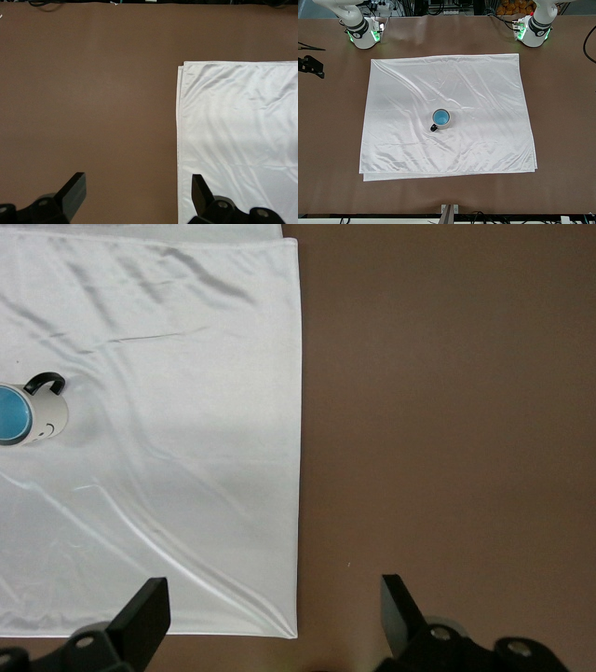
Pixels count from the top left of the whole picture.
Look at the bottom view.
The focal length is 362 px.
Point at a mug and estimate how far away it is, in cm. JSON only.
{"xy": [52, 418], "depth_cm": 56.0}
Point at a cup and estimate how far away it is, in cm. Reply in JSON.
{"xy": [11, 412], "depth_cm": 49.8}
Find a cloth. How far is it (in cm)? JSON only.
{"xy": [186, 364], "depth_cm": 58.0}
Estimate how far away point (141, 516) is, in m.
0.630
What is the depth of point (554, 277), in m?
0.549
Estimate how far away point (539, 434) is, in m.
0.596
